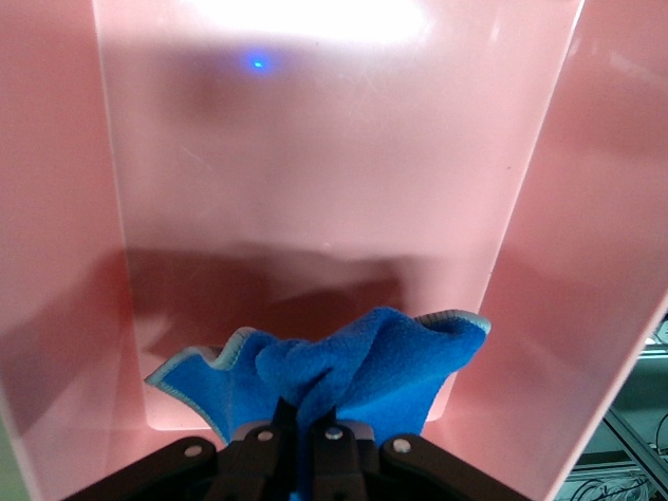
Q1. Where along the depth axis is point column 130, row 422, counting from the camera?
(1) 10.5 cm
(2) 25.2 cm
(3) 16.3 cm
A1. (2) 25.2 cm

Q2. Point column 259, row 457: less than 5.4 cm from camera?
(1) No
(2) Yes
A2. (1) No

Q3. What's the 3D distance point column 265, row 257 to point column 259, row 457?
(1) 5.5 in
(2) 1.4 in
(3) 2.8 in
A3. (1) 5.5 in

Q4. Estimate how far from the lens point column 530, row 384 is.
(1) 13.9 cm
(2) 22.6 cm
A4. (2) 22.6 cm

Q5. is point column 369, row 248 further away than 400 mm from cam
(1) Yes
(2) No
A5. (2) No

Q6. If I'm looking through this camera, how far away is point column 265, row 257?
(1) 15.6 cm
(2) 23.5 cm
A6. (2) 23.5 cm

